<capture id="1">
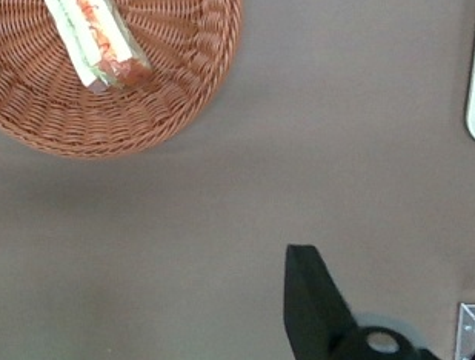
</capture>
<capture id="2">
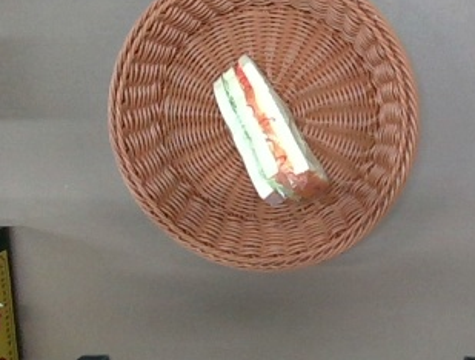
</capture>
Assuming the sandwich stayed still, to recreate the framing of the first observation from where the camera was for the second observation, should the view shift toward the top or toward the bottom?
toward the bottom
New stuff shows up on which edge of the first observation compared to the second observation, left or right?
right
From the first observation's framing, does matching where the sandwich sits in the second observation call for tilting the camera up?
yes
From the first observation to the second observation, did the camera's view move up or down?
up
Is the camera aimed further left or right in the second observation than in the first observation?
left
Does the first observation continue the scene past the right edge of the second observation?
yes
